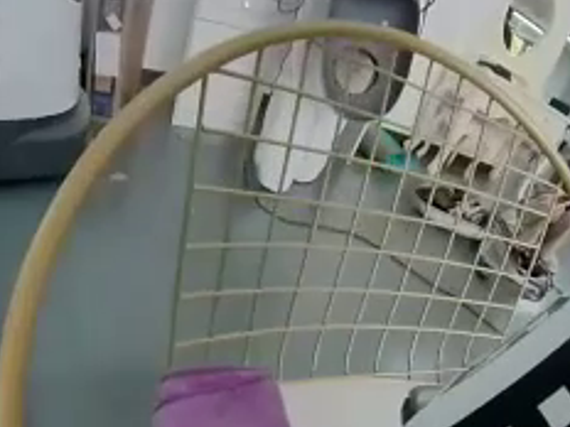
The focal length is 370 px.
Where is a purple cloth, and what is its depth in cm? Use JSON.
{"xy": [202, 406], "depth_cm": 17.6}
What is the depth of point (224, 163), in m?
1.565
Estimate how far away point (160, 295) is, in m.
0.944
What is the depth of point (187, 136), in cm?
165.1
